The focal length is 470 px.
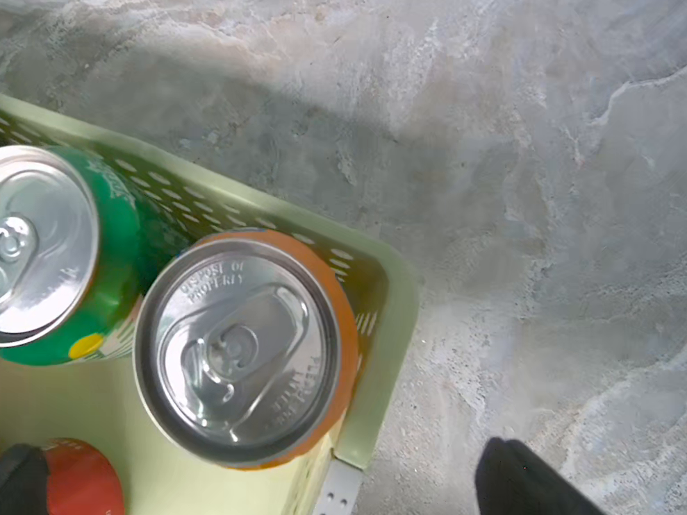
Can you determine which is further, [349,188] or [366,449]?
[349,188]

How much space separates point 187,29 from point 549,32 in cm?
19.6

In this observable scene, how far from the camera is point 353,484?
0.146 metres

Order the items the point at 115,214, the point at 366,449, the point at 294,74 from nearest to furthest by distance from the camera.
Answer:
the point at 115,214 → the point at 366,449 → the point at 294,74

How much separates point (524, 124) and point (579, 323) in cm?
9.5

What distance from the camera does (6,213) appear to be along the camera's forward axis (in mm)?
118

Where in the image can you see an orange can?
[240, 350]

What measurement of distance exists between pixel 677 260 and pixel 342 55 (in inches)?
7.33

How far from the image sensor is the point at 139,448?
21.3cm

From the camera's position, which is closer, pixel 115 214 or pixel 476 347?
pixel 115 214

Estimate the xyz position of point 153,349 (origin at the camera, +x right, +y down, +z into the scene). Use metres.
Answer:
(-0.050, 0.023, 0.115)

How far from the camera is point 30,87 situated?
252 mm

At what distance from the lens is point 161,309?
4.58 inches

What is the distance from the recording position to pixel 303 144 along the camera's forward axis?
254 millimetres

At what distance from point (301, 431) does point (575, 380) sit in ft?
0.542

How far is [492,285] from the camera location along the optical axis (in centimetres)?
24.2

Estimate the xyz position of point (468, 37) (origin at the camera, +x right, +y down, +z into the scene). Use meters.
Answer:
(0.063, -0.109, 0.271)

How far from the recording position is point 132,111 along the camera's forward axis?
253 mm
